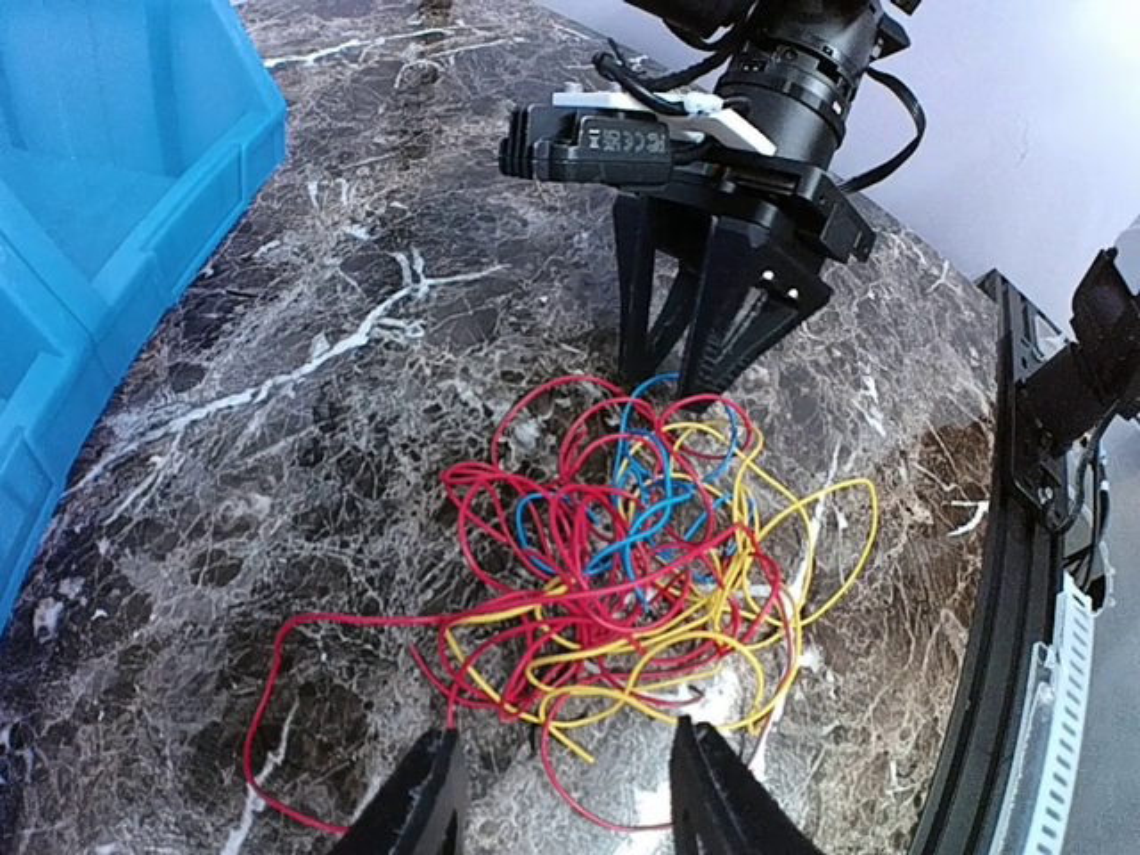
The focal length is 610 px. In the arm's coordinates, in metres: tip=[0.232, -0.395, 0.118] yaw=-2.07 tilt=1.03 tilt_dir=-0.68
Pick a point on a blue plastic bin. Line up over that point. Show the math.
Blue plastic bin: pixel (145, 105)
Spot straight below the gripper: (475, 770)
Error right in the picture ~ -0.203 m
Error up in the picture ~ 0.259 m
Picture right, in the arm's axes = (cos(yaw), sin(yaw)) = (cos(-2.07), sin(-2.07)) = (-0.479, -0.878)
Picture up, in the arm's axes = (-sin(yaw), cos(yaw)) = (0.878, -0.479)
Move = error right * picture right + error up * picture up = -0.203 * (-0.479, -0.878) + 0.259 * (0.878, -0.479) = (0.325, 0.054) m
New position = tip + move = (0.232, -0.395) + (0.325, 0.054) = (0.557, -0.341) m
Length of the move = sqrt(0.325**2 + 0.054**2) = 0.329 m
Lined up already (within 0.02 m)? 0.329 >= 0.02, so no
